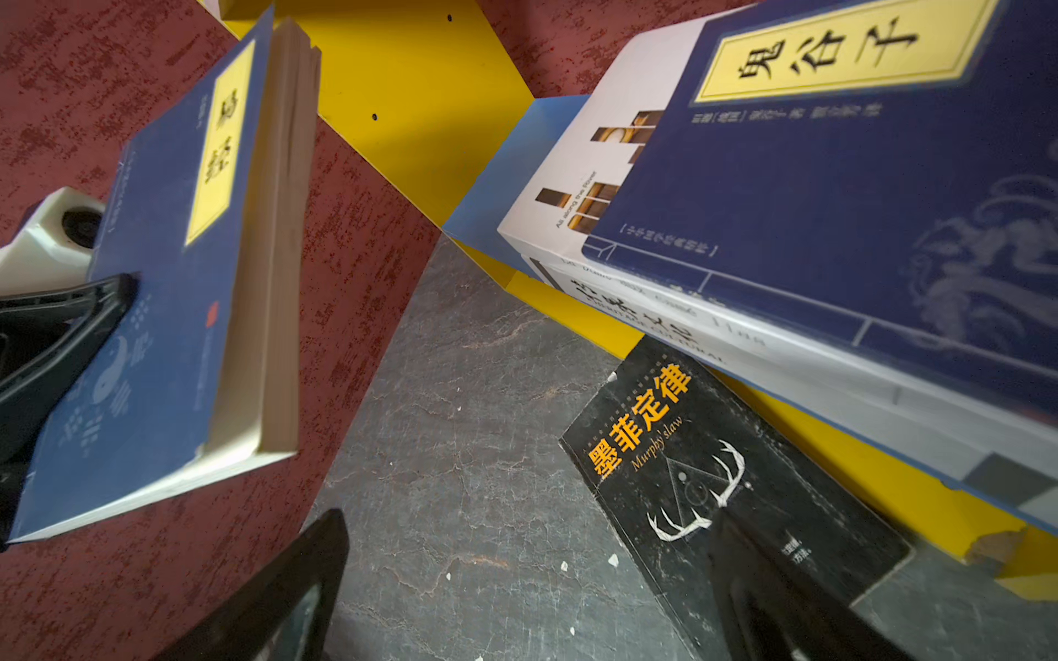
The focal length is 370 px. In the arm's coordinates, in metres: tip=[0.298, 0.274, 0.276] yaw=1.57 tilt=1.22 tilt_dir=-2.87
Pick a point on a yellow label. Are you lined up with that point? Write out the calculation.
Yellow label: pixel (233, 81)
Where the gripper would land, going straight down: (741, 594)
Error right in the image ≈ -0.080 m
Error up in the image ≈ 0.163 m
Image right, in the arm's axes = (cos(yaw), sin(yaw)) = (cos(1.57), sin(1.57)) = (0.001, 1.000)
Image up, in the arm's axes = (-sin(yaw), cos(yaw)) = (-1.000, 0.001)
Move = error right × image right + error up × image up = -0.080 × (0.001, 1.000) + 0.163 × (-1.000, 0.001) = (-0.163, -0.080) m
Target = tip + move = (0.298, 0.274) + (-0.163, -0.080) = (0.135, 0.194) m
Distance to move = √((-0.163)² + (-0.080)²) = 0.182 m
Lined up (within 0.02 m)? 0.182 ≥ 0.02, so no
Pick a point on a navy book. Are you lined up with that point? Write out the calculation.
Navy book: pixel (839, 194)
Where the gripper would land, going straight down: (741, 594)
Error right in the image ≈ 0.106 m
Error up in the image ≈ 0.091 m
Image right, in the arm's axes = (cos(yaw), sin(yaw)) = (cos(1.57), sin(1.57)) = (0.001, 1.000)
Image up, in the arm's axes = (-sin(yaw), cos(yaw)) = (-1.000, 0.001)
Move = error right × image right + error up × image up = 0.106 × (0.001, 1.000) + 0.091 × (-1.000, 0.001) = (-0.091, 0.106) m
Target = tip + move = (0.298, 0.274) + (-0.091, 0.106) = (0.207, 0.380) m
Distance to move = √((-0.091)² + 0.106²) = 0.140 m
Lined up (within 0.02 m)? 0.140 ≥ 0.02, so no
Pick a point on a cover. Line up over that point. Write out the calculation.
Cover: pixel (127, 428)
Where the gripper would land, going straight down: (741, 594)
Error right in the image ≈ -0.108 m
Error up in the image ≈ 0.032 m
Image right, in the arm's axes = (cos(yaw), sin(yaw)) = (cos(1.57), sin(1.57)) = (0.001, 1.000)
Image up, in the arm's axes = (-sin(yaw), cos(yaw)) = (-1.000, 0.001)
Move = error right × image right + error up × image up = -0.108 × (0.001, 1.000) + 0.032 × (-1.000, 0.001) = (-0.032, -0.108) m
Target = tip + move = (0.298, 0.274) + (-0.032, -0.108) = (0.266, 0.166) m
Distance to move = √((-0.032)² + (-0.108)²) = 0.113 m
Lined up to begin with (within 0.02 m)? 0.113 ≥ 0.02, so no
